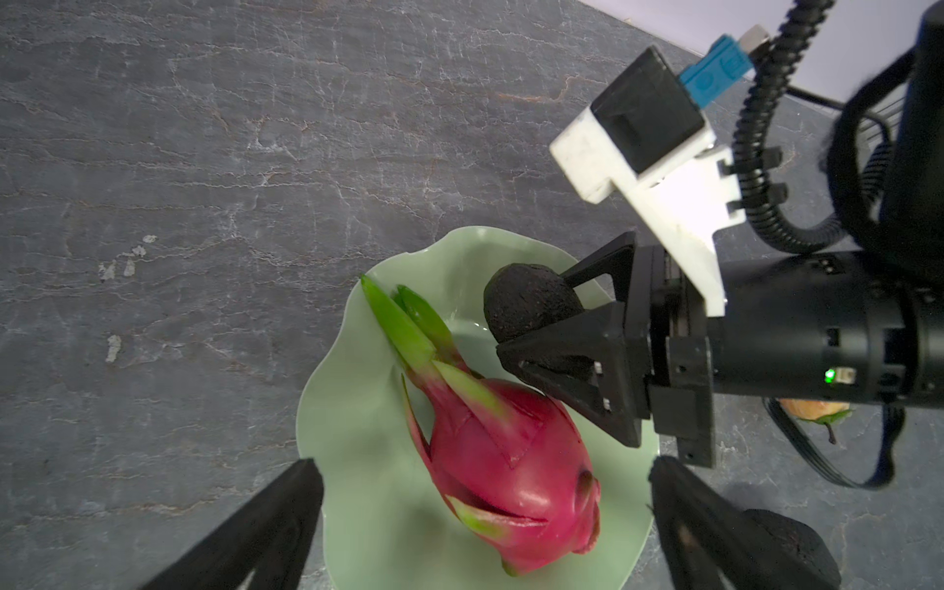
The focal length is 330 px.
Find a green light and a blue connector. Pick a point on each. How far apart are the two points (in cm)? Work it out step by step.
Green light: at (829, 376), depth ~ 11.5 cm
Blue connector: at (716, 76), depth ~ 10.2 cm
Difference across the image ~ 10.2 cm
Depth difference = 11.5 - 10.2 = 1.3 cm
Total distance = sqrt(difference across the image**2 + depth difference**2) = sqrt(10.2**2 + 1.3**2) = 10.3 cm
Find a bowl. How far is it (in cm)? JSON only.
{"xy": [358, 486], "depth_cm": 17.8}
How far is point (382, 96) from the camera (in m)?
0.31
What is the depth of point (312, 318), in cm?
23.9
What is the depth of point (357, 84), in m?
0.30
